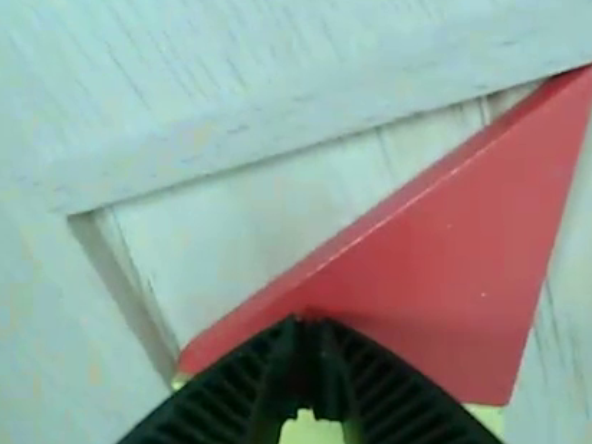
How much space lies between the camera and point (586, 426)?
0.139 metres

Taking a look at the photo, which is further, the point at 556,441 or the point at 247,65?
the point at 556,441

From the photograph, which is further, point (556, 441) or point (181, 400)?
point (556, 441)

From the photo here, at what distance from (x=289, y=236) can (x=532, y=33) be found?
56 mm

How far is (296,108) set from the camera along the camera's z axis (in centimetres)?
11.5

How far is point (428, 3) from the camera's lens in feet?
0.351

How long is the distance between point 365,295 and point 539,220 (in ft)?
0.111

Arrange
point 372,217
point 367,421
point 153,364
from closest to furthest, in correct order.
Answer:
point 367,421 < point 372,217 < point 153,364

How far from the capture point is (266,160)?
4.73 inches

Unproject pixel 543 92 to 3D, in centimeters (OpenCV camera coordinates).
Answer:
(4.0, -2.1, 10.5)

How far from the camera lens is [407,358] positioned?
4.96 inches

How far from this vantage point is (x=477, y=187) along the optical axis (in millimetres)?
109

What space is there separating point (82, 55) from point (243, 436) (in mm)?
69

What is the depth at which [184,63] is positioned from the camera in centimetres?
11.5

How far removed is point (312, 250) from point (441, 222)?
1.06 inches

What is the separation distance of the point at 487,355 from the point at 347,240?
3.6 cm

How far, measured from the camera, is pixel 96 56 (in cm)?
11.6

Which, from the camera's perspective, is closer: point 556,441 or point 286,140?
point 286,140

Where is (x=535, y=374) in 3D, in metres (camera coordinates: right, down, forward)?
(0.050, 0.032, 0.134)

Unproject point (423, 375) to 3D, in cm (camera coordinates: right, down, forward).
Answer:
(2.1, 2.5, 10.5)

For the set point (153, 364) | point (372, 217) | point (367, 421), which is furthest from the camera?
point (153, 364)

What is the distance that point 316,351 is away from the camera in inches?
4.72
